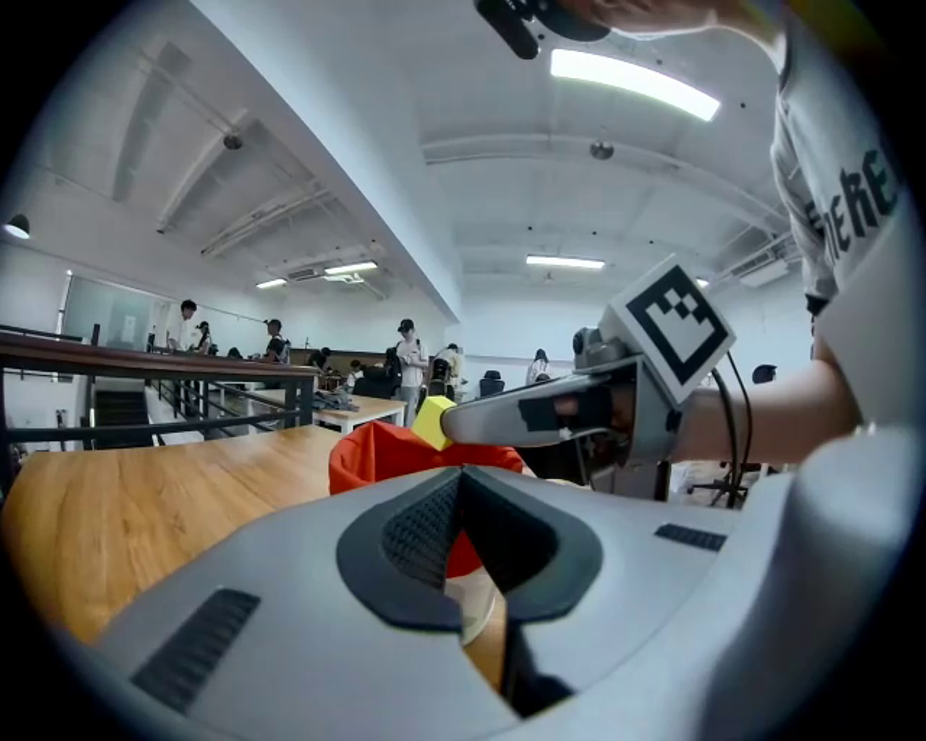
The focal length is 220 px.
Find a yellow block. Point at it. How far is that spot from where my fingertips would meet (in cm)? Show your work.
Where the fingertips would meet: pixel (474, 462), depth ≈ 11.0 cm
Yellow block: pixel (430, 418), depth ≈ 15.7 cm
Forward = object depth - fingertip depth = 15.7 - 11.0 = 4.7 cm
Right of the fingertips ≈ -2.9 cm
Down from the fingertips ≈ -1.1 cm
Straight-line distance = √(forward² + right² + down²) = √(4.7² + (-2.9)² + (-1.1)²) = 5.6 cm
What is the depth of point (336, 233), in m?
3.213
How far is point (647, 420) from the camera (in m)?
0.089
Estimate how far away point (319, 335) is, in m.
4.699
